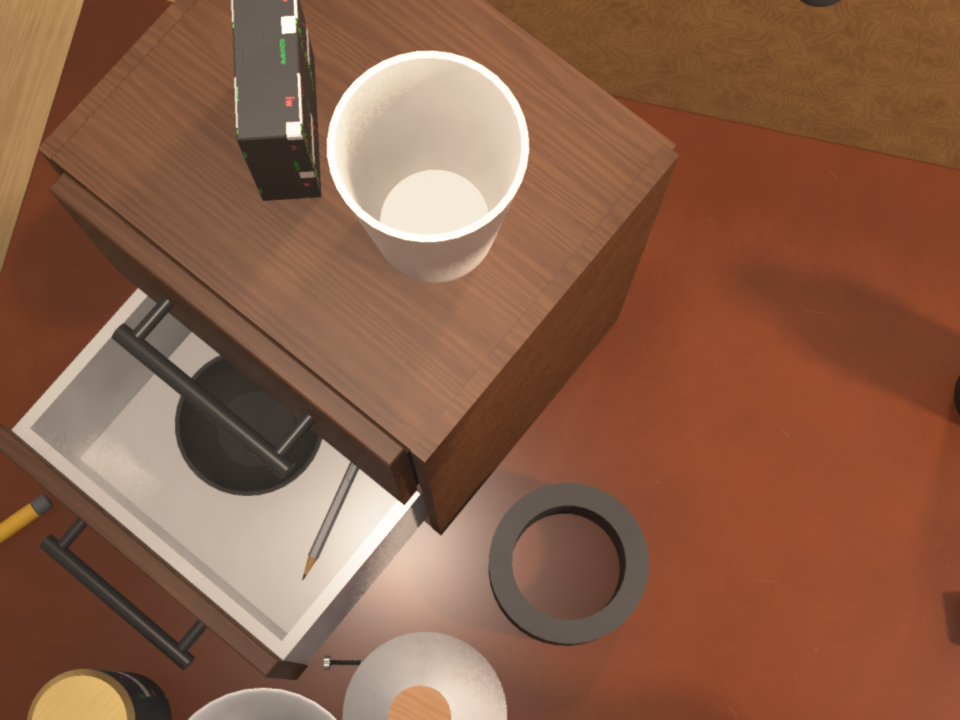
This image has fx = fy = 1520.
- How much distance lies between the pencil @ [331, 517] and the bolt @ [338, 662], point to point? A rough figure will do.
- roughly 99 millimetres
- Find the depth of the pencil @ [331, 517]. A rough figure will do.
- roughly 1051 millimetres
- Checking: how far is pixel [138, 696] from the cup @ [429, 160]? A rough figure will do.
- roughly 415 millimetres
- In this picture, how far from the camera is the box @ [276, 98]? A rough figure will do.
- roughly 681 millimetres
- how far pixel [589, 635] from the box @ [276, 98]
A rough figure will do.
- roughly 470 millimetres
